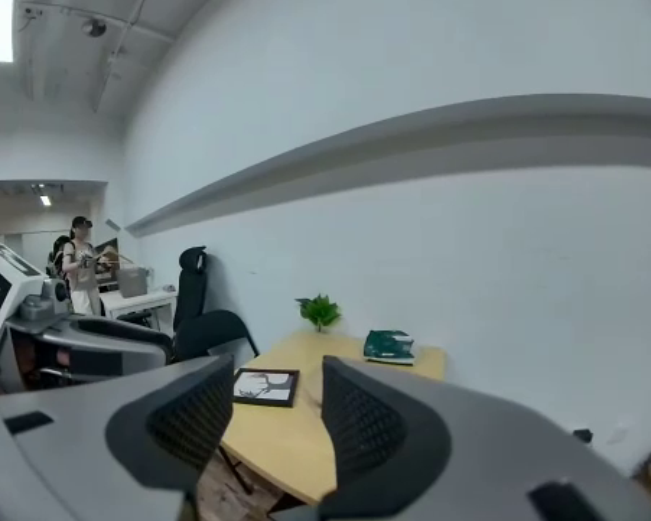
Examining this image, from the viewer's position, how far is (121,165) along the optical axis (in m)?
2.013

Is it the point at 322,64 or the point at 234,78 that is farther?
the point at 234,78

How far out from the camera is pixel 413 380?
89 mm

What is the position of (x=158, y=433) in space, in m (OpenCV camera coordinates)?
(-0.048, 0.056, 0.045)

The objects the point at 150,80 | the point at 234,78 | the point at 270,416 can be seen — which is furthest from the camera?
the point at 150,80

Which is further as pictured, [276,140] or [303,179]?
[303,179]

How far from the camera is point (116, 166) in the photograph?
1.950 meters

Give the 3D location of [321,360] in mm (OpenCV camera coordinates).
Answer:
(-7, 351, 745)

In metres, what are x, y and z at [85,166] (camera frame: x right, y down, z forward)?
(-2.969, -1.210, 1.594)

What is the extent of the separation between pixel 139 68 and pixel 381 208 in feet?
9.500

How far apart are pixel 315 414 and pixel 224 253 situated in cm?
106.8

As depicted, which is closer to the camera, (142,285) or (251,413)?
(251,413)

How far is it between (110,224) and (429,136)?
343.9 centimetres

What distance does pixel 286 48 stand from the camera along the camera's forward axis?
703mm

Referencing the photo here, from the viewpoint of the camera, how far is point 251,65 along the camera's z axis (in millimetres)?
798

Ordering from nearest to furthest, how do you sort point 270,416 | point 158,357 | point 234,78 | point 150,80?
1. point 158,357
2. point 270,416
3. point 234,78
4. point 150,80

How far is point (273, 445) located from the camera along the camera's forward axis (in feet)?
1.264

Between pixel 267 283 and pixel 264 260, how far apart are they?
0.401 ft

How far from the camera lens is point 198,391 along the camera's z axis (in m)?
0.070

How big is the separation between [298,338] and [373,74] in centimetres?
103.1

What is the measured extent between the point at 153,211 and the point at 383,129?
1.800m

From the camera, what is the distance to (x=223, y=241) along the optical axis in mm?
1250

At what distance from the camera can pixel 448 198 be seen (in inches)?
27.09
